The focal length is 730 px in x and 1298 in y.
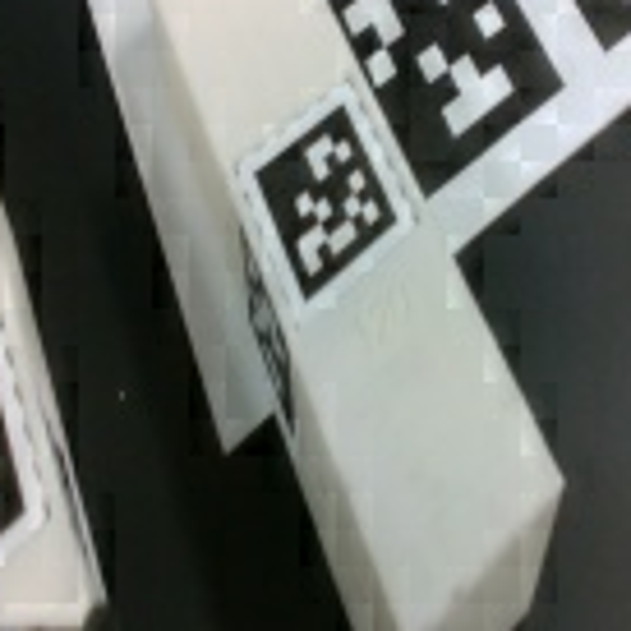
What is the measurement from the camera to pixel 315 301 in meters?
0.128

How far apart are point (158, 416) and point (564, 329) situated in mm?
89

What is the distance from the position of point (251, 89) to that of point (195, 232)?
1.36 inches

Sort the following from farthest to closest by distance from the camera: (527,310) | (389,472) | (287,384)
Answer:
(527,310) → (287,384) → (389,472)

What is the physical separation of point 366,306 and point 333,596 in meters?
0.035

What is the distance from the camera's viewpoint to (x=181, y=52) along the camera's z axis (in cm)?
15.0

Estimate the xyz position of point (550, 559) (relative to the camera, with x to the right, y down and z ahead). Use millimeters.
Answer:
(46, 27, 141)

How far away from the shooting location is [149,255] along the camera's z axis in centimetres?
17.2

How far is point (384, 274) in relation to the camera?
130mm

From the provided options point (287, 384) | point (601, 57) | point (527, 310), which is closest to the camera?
point (287, 384)

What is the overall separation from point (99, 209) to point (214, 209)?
3.5cm

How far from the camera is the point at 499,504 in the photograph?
0.113m

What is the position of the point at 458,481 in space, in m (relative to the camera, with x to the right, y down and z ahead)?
(0.023, 0.015, 0.115)

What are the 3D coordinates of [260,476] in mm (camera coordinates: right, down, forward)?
(-11, 19, 151)

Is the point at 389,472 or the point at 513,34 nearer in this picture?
the point at 389,472

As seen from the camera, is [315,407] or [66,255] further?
[66,255]

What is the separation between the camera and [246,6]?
0.502ft

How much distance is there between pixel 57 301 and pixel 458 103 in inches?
3.88

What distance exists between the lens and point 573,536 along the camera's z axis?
0.142 metres

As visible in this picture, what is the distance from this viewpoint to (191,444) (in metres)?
0.155

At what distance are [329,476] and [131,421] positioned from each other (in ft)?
0.175

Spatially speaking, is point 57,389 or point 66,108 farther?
point 66,108

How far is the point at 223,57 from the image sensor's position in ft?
0.488
